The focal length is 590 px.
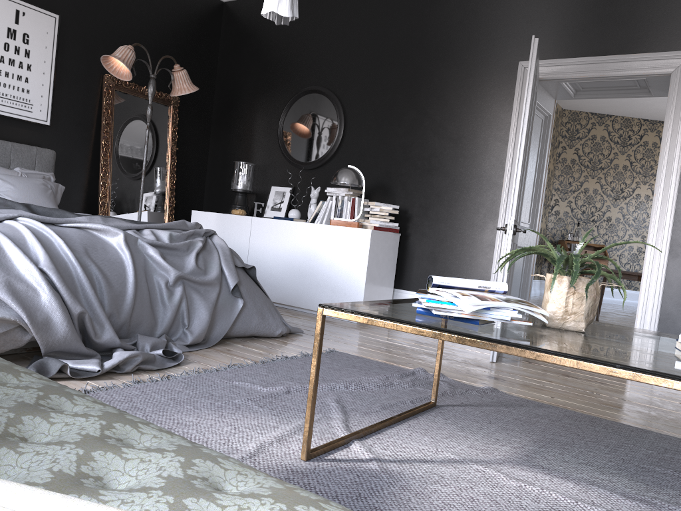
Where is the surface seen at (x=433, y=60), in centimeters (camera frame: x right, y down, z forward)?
(92, -203, 578)

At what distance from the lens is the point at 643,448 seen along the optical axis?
267 centimetres

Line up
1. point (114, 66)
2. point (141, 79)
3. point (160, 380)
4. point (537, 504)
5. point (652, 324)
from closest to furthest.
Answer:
point (537, 504)
point (160, 380)
point (652, 324)
point (114, 66)
point (141, 79)

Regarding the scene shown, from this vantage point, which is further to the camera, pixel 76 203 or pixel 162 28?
pixel 162 28

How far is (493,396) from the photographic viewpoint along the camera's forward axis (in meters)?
3.31

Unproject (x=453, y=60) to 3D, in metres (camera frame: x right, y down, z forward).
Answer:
(1.08, -1.99, 5.67)

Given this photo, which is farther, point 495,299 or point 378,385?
point 378,385

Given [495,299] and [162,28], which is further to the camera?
[162,28]

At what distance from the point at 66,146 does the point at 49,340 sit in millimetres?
3732

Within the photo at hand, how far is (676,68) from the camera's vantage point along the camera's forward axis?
4612 millimetres

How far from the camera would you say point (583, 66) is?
5.00 m

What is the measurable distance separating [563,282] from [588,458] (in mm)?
860

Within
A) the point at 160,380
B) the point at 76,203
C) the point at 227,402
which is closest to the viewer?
the point at 227,402

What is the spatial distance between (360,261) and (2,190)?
10.0 ft

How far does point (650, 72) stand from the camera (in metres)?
4.72

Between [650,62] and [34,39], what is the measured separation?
213 inches

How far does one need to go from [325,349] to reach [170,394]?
1592mm

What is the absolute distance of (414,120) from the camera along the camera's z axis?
19.3 feet

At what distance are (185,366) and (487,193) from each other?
3365 mm

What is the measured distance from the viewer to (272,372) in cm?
327

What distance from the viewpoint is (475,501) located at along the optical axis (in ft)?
6.27

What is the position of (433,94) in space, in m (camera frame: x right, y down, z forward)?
(0.91, -1.69, 5.77)

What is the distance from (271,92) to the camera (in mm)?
6938
